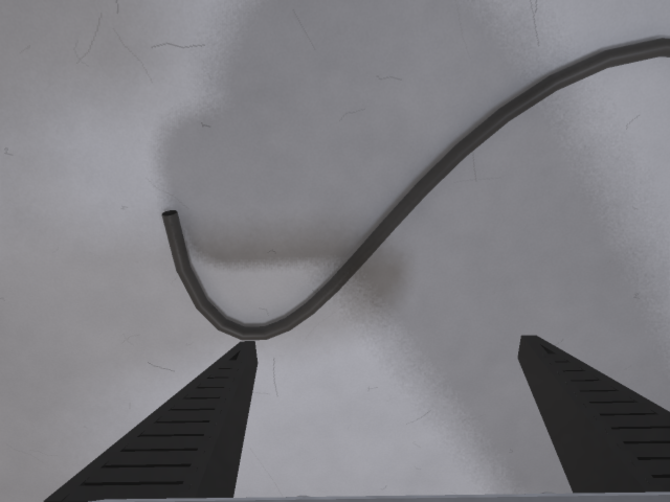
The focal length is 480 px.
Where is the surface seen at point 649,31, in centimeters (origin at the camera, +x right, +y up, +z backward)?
(9.4, 6.6, -14.2)

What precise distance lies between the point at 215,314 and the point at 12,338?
8.2 cm

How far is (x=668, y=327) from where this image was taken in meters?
0.191

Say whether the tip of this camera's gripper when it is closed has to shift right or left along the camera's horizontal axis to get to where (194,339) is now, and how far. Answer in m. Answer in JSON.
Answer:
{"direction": "left", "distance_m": 0.069}

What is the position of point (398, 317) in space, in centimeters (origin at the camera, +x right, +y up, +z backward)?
(2.5, -2.6, -18.5)

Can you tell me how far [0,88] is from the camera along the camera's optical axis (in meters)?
0.144

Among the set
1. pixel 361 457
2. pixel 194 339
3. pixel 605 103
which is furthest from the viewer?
pixel 361 457

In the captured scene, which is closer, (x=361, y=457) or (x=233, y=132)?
(x=233, y=132)

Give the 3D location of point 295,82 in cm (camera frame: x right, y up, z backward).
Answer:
(-1.2, 5.2, -14.6)

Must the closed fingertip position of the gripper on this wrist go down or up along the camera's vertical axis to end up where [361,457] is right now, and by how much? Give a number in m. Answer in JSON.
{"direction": "down", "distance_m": 0.069}

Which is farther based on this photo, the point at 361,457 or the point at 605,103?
the point at 361,457

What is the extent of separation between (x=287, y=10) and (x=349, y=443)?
0.176 metres

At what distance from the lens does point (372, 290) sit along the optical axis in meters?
0.179

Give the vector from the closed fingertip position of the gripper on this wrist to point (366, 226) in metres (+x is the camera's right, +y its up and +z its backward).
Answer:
(-0.003, 0.035, -0.042)

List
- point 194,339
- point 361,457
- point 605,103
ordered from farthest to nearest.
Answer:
point 361,457 > point 194,339 > point 605,103

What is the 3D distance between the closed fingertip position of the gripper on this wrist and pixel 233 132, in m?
0.083

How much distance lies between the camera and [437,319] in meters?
0.186

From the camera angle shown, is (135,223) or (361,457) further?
(361,457)

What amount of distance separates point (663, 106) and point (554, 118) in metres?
0.035

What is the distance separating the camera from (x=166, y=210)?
0.163 meters

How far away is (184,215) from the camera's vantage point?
0.539 ft

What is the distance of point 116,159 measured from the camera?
0.155 m

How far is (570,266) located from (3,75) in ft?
0.653

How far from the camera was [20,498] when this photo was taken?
0.225m

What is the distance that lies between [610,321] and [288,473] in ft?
0.509

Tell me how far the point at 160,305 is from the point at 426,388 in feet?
0.372

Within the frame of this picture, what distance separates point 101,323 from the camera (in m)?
0.183
